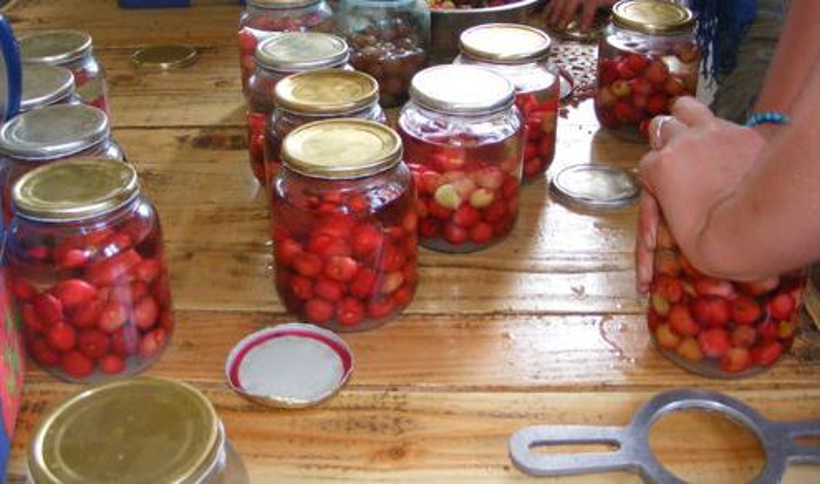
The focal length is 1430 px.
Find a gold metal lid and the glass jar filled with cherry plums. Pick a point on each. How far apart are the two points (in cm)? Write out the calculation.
Gold metal lid: at (75, 189), depth ≈ 97.4 cm
Glass jar filled with cherry plums: at (88, 271), depth ≈ 96.0 cm
Offset across the image ≈ 5.6 cm
Depth offset = 97.4 - 96.0 = 1.4 cm
Distance = sqrt(offset across the image^2 + depth offset^2) = sqrt(5.6^2 + 1.4^2) = 5.8 cm
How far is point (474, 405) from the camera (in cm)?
97.9
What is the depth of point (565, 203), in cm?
122.3
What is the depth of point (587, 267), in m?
1.129
